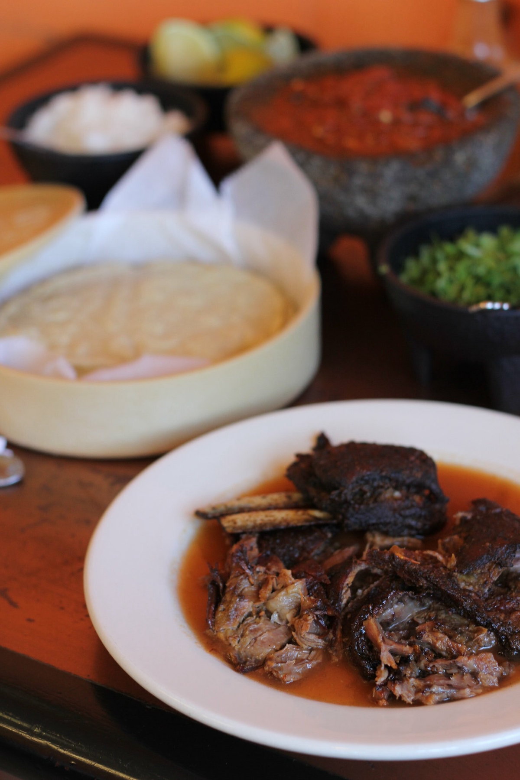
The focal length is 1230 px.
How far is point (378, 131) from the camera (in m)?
0.766
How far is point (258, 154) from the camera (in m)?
0.775
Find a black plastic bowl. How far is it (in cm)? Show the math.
Position in the image: (93, 165)
Edges: (23, 167), (204, 105)
Apparent span = √((204 - 23)² + (167 - 105)²) = 191 px
Actual span ≈ 13.7 cm
Depth = focal length · actual span / apparent span = 1230 · 13.7 / 191 = 88.2 cm
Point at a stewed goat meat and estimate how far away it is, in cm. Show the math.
Position in the image: (372, 487)
Edges: (290, 465), (444, 505)
Apparent span = √((444 - 290)² + (505 - 465)²) = 159 px
Actual span ≈ 7.7 cm
Depth = focal length · actual span / apparent span = 1230 · 7.7 / 159 = 59.6 cm
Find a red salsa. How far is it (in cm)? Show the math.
Position in the image: (365, 114)
Edges: (251, 112), (482, 114)
Apparent span = √((482 - 251)² + (114 - 112)²) = 231 px
Actual span ≈ 14.8 cm
Depth = focal length · actual span / apparent span = 1230 · 14.8 / 231 = 78.8 cm
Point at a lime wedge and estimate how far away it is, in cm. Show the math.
Position in the image: (185, 51)
Edges: (152, 36), (220, 69)
Apparent span = √((220 - 152)² + (69 - 36)²) = 76 px
Actual span ≈ 6.2 cm
Depth = focal length · actual span / apparent span = 1230 · 6.2 / 76 = 100.3 cm
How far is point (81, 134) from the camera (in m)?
0.908
